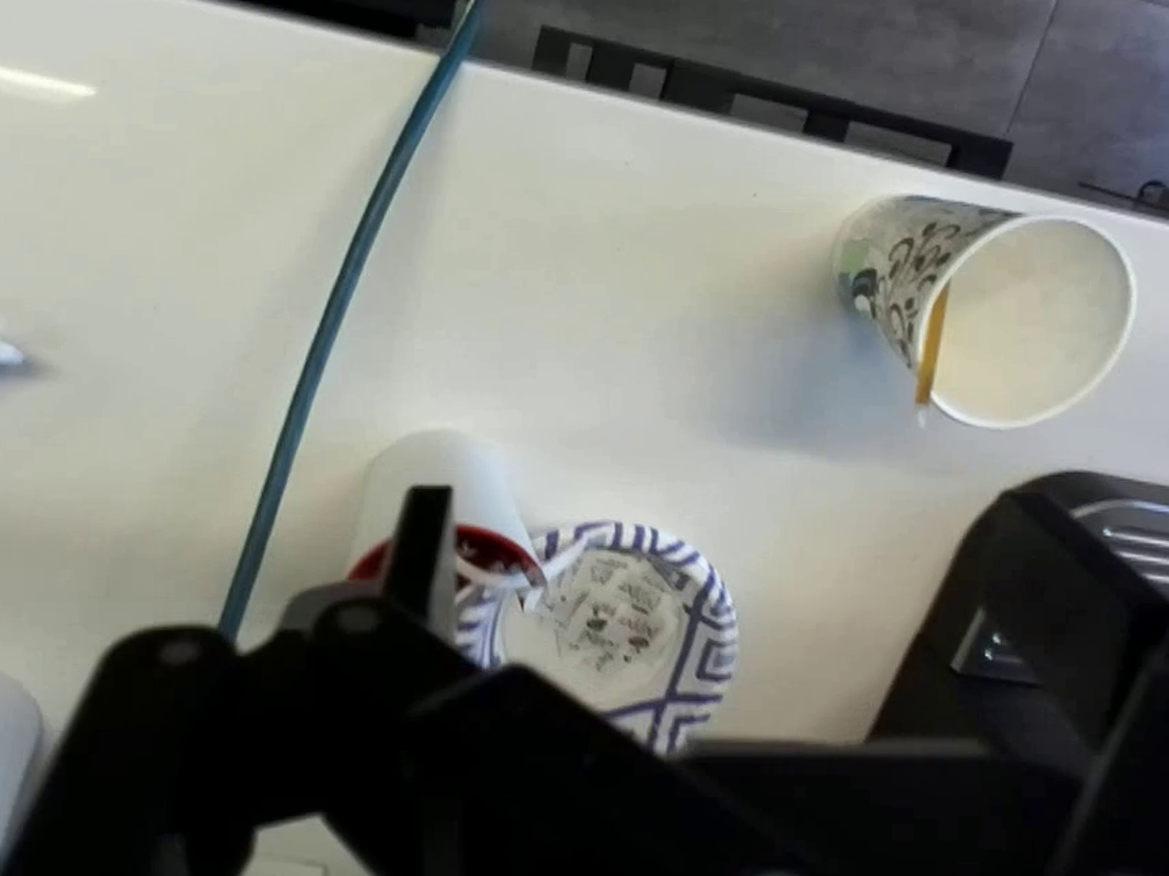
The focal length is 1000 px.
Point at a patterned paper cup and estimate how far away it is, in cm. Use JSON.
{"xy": [1032, 272], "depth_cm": 41.8}
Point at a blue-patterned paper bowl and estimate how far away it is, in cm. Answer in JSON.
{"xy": [627, 636], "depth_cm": 53.4}
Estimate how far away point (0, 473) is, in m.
0.469
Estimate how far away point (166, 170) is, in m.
0.427
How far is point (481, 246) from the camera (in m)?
0.456
